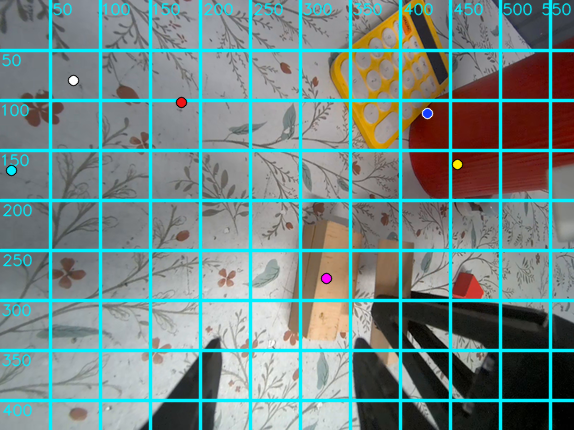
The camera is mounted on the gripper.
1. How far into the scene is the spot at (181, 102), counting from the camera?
0.153 meters, roughly.
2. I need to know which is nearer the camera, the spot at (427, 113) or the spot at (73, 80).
It looks like the spot at (73, 80) is nearer.
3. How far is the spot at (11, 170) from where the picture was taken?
0.117 meters from the camera.
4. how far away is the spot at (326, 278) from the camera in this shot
0.165 meters from the camera.
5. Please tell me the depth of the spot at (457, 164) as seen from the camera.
I'd say 0.222 meters.
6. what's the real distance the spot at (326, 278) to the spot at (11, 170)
Just about 0.179 meters.
